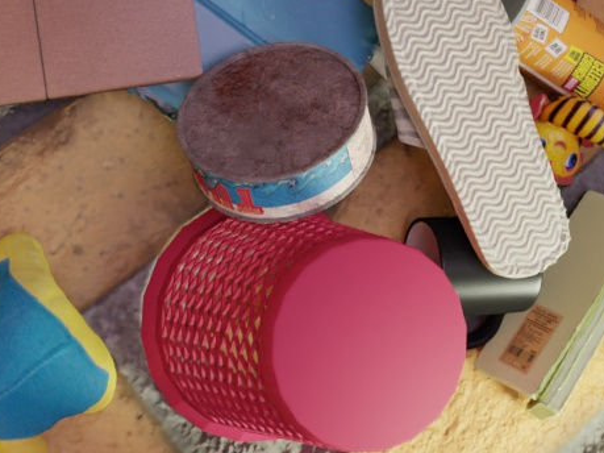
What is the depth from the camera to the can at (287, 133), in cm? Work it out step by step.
Edges: (177, 132), (374, 132)
Real span across the view ≈ 13.5 cm
Span in pixels = 374 - 177 = 197 px
Focal length ≈ 1210 px
Depth = focal length × real span / span in pixels = 1210 × 13.5 / 197 = 82.9 cm
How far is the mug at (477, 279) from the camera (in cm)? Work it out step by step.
Edges: (416, 218), (489, 340)
Real span across the view ≈ 11.3 cm
Span in pixels = √((489 - 416)² + (340 - 218)²) = 142 px
Depth = focal length × real span / span in pixels = 1210 × 11.3 / 142 = 96.3 cm
